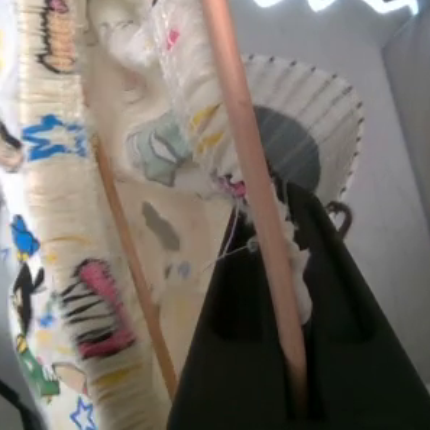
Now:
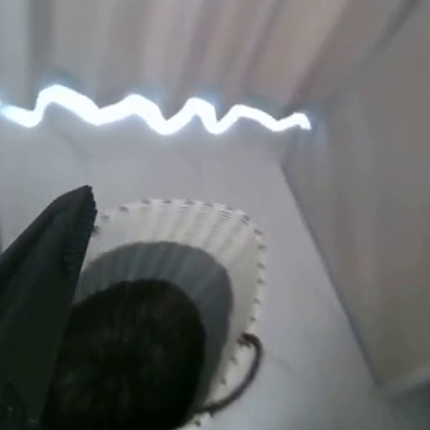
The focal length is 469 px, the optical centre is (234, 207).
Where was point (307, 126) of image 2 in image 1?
[415, 10]
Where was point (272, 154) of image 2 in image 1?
[374, 37]
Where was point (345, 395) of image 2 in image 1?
[410, 290]
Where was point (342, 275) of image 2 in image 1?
[428, 174]
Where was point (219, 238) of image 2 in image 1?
[317, 107]
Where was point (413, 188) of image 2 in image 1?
out of view
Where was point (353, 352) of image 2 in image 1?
[426, 251]
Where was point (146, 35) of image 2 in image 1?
out of view
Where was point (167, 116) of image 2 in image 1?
out of view
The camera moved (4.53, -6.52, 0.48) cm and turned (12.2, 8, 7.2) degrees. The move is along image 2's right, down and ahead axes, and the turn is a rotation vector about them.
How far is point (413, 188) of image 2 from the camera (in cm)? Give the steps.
In image 1: out of view, so can't triangulate
Depth by eye ≈ 117.8 cm
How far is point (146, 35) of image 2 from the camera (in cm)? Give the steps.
In image 1: out of view, so can't triangulate
Depth by eye ≈ 123.9 cm
